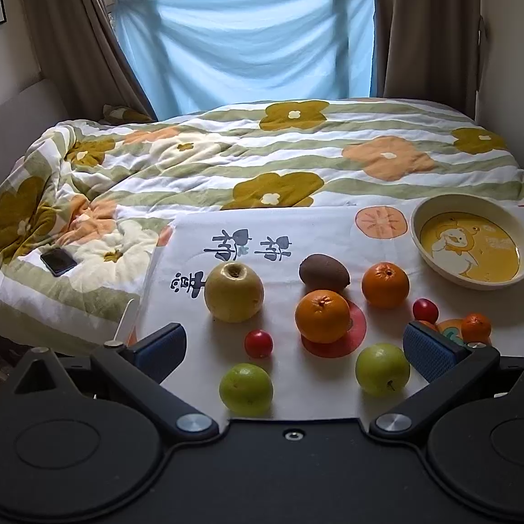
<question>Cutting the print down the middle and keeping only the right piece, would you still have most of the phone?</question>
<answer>No.</answer>
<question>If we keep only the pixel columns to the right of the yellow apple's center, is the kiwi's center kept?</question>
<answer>Yes.</answer>
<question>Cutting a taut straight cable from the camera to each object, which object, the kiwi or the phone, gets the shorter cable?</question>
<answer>The kiwi.</answer>
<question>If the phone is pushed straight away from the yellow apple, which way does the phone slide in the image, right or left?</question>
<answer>Left.</answer>
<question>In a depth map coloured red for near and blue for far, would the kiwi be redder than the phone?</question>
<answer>Yes.</answer>
